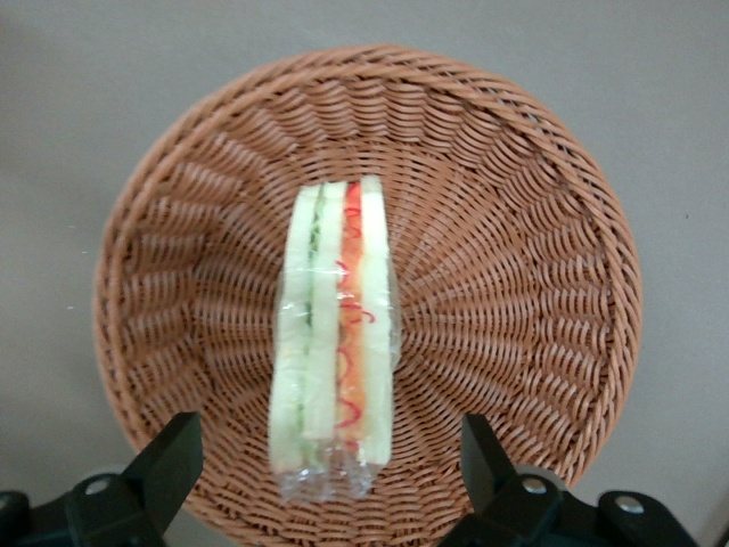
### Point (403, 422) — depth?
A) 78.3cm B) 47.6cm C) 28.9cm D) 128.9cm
C

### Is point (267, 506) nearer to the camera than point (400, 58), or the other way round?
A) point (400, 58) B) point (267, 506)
A

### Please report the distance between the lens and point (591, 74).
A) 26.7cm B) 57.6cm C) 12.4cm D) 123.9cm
A

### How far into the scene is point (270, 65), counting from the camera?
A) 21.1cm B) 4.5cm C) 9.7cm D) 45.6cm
A

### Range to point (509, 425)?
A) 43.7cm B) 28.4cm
B

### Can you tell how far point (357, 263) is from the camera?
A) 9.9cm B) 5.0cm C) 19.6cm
C

